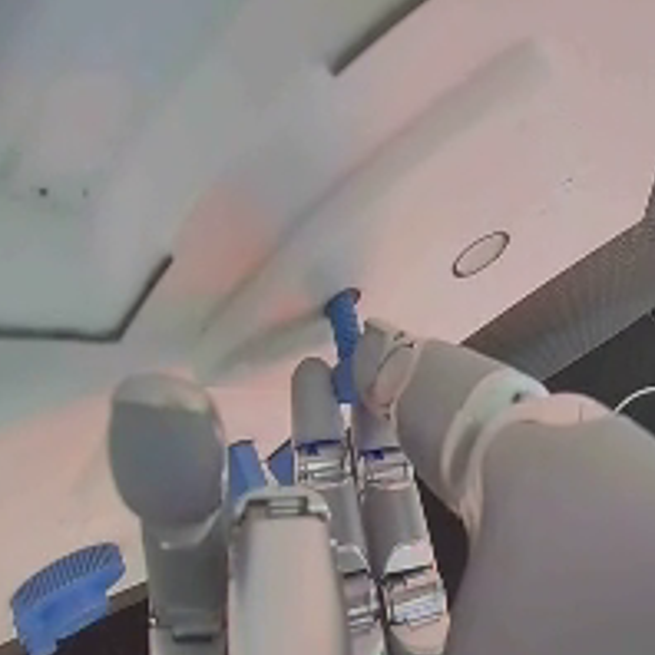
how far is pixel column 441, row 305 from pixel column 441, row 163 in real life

About 8.2cm.

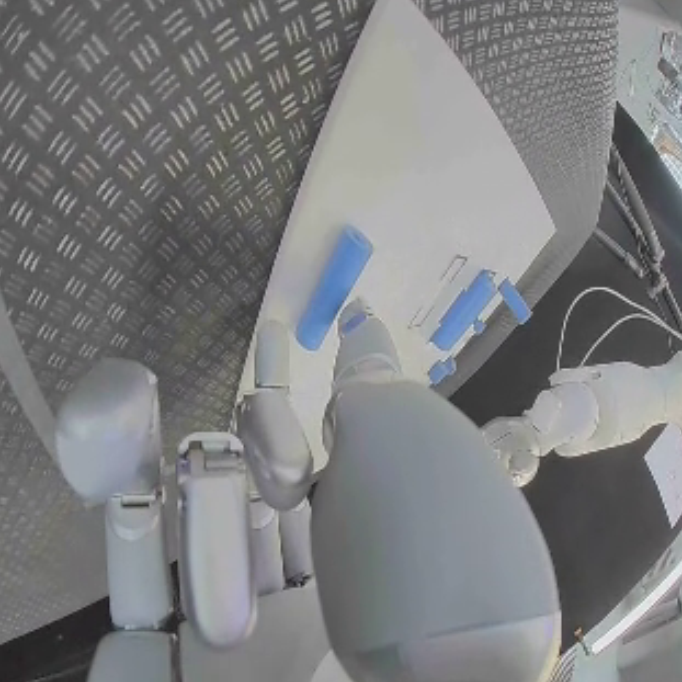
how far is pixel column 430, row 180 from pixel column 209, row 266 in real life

About 10.3cm.

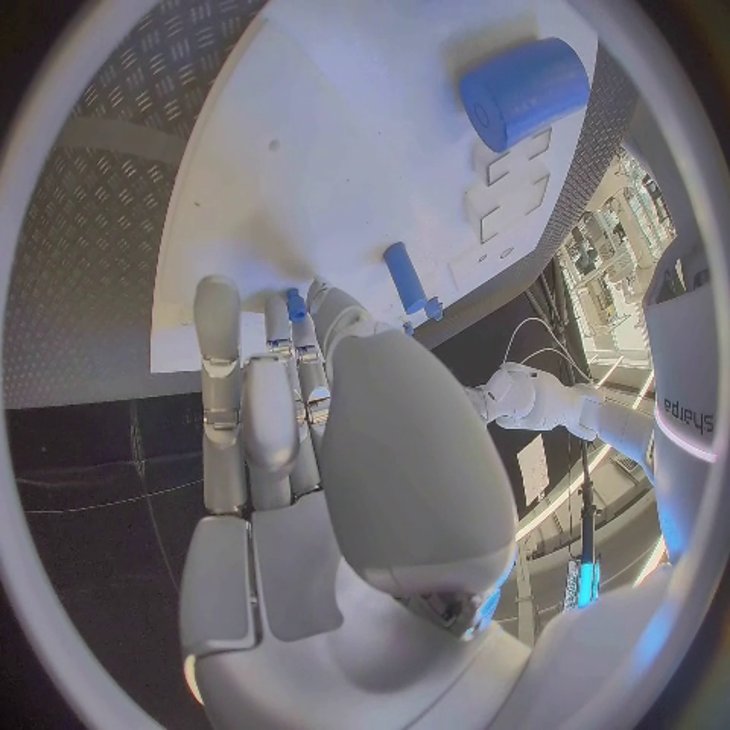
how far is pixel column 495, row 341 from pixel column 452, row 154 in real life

About 78.1cm.

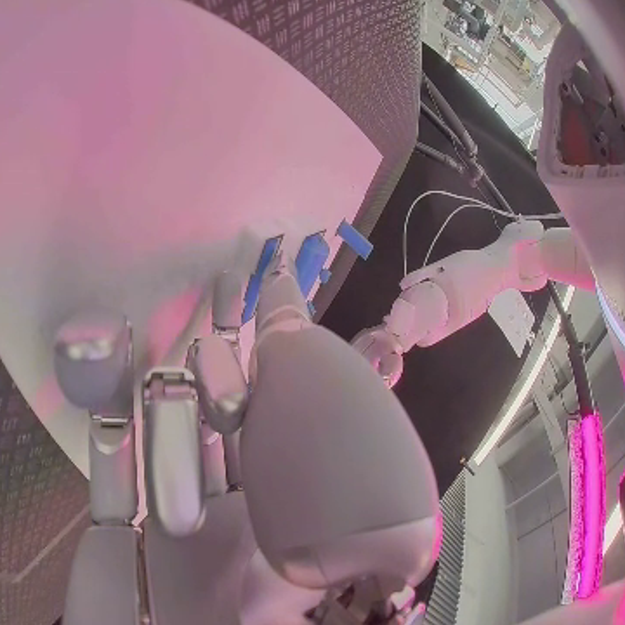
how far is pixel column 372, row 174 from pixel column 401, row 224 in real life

About 50.9cm.

